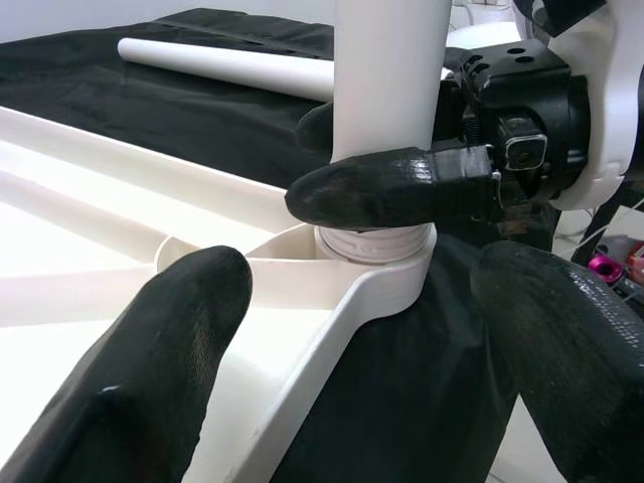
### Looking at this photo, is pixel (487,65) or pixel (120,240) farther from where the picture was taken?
Probably pixel (120,240).

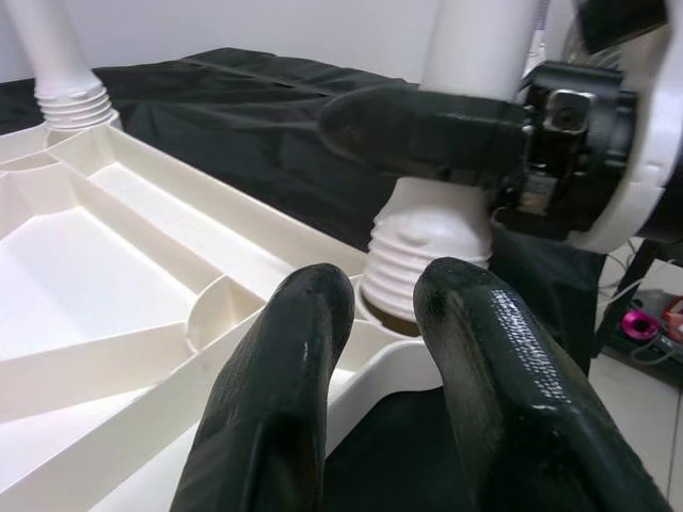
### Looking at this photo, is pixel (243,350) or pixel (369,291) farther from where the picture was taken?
Probably pixel (369,291).

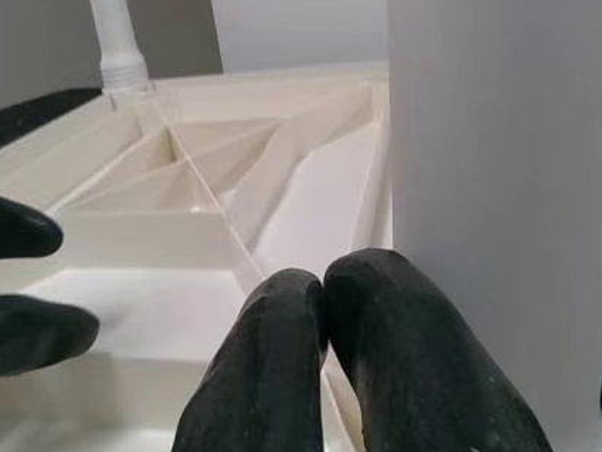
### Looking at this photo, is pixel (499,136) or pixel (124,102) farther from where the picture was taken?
Probably pixel (124,102).

